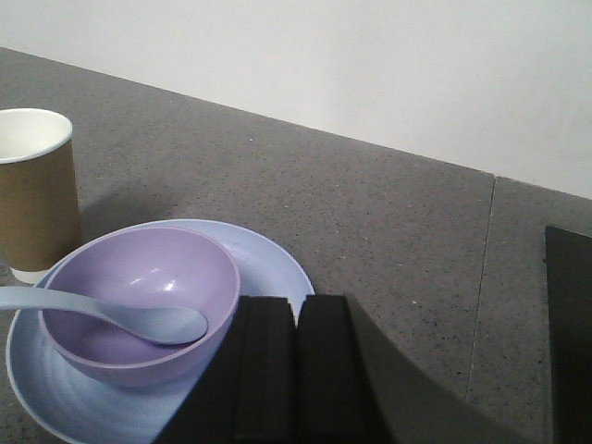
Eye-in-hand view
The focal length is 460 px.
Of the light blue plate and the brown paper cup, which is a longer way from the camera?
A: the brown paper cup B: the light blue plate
A

